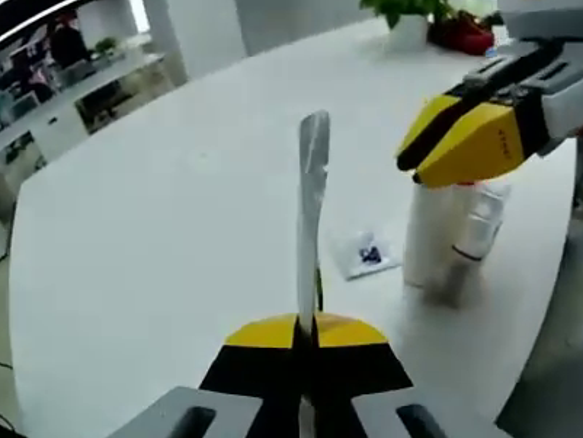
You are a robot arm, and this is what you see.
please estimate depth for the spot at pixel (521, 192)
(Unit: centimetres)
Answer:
34.0 cm
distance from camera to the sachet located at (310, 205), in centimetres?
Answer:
10.1 cm
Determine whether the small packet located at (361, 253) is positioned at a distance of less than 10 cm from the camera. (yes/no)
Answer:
no
